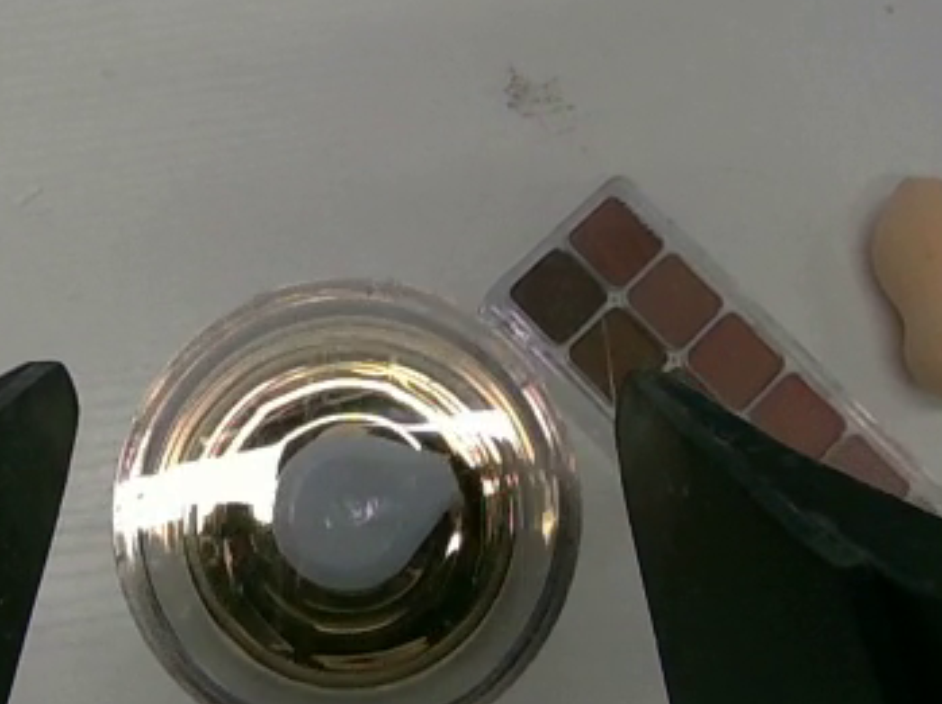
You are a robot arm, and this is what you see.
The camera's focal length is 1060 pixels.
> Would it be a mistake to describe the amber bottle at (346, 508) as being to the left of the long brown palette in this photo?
no
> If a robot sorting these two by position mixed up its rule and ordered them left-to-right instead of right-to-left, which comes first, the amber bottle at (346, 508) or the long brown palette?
the amber bottle
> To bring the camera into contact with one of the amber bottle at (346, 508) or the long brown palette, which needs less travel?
the amber bottle
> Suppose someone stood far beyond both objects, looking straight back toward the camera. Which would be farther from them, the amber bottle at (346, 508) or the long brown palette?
the amber bottle
